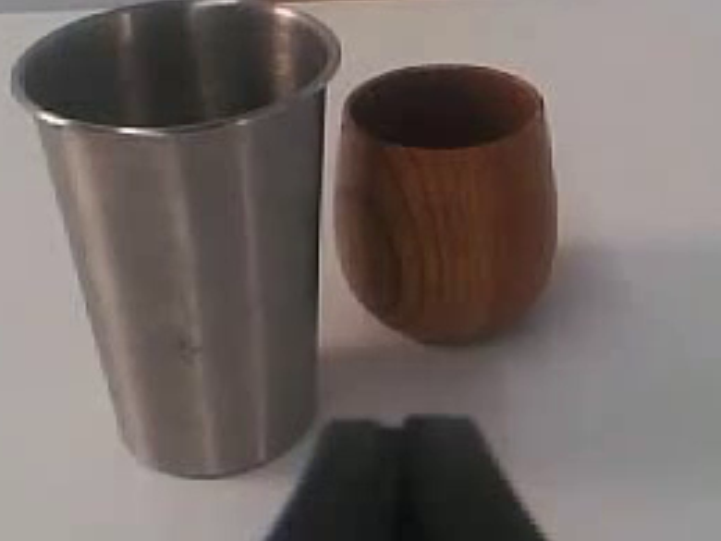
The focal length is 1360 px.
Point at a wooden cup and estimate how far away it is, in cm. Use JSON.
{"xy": [445, 170], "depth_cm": 42.3}
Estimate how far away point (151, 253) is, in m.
0.35
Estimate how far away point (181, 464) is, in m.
0.41
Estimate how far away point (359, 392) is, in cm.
44.2
